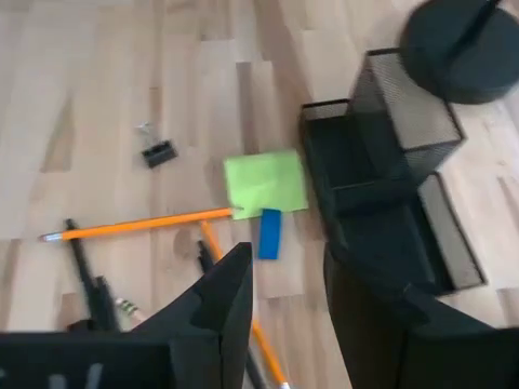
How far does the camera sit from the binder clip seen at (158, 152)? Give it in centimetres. ~36.7 cm
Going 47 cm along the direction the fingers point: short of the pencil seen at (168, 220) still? no
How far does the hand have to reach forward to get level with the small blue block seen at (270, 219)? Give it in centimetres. ~21.5 cm
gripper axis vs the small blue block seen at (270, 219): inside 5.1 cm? no
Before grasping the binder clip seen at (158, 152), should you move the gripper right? no
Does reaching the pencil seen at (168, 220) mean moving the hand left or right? left
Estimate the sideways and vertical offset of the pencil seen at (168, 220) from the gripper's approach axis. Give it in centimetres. left: 9.8 cm, down: 8.3 cm
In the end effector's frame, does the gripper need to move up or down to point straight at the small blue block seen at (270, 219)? down
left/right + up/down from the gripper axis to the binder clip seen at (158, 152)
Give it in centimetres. left: 11.7 cm, down: 3.1 cm
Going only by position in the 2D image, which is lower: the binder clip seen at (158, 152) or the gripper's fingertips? the gripper's fingertips
